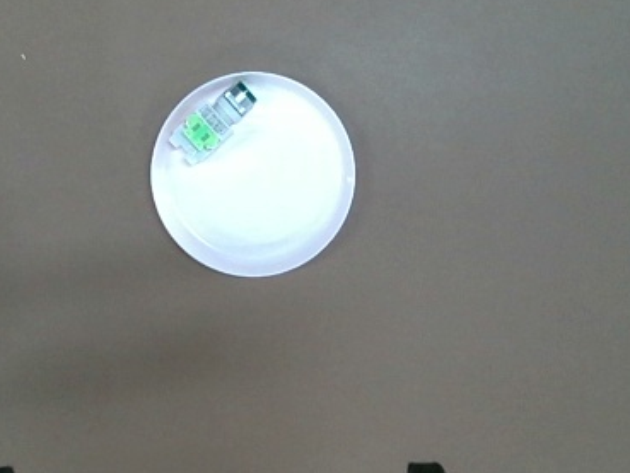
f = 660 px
need distance pixel 441,81 to pixel 33,128
[meters] Answer: 0.377
Please report the distance between the lens and pixel 157,5. [meters] Answer: 0.585
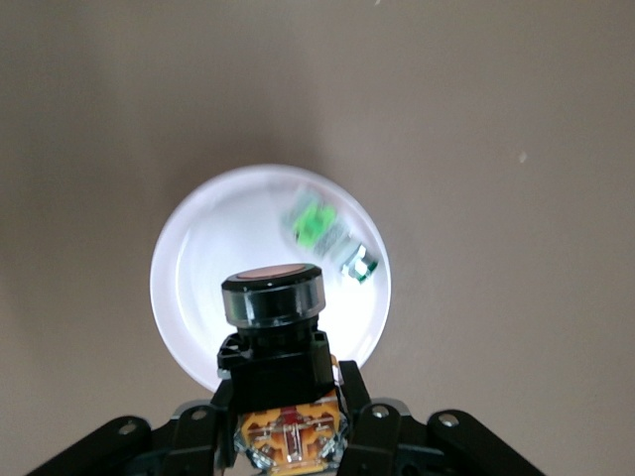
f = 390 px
need distance pixel 43,25 to pixel 334,109
[meters] Answer: 0.231
Please report the distance between the lens and pixel 45,111. [meters] Answer: 0.296
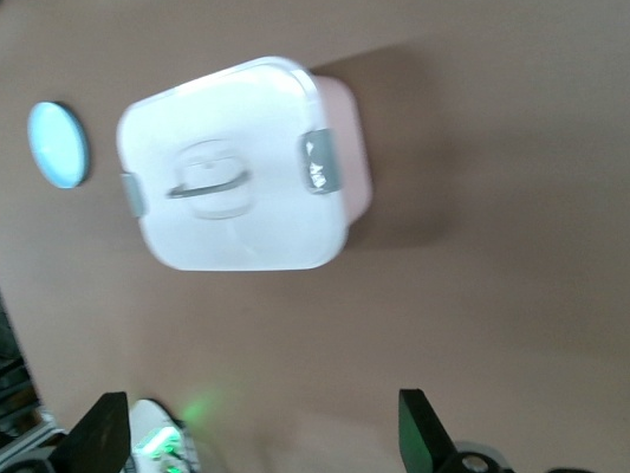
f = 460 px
need distance pixel 479,11 to pixel 597,64
[meters] Answer: 0.130
Please report the distance between the lens and pixel 597,64. [meters] Answer: 0.457
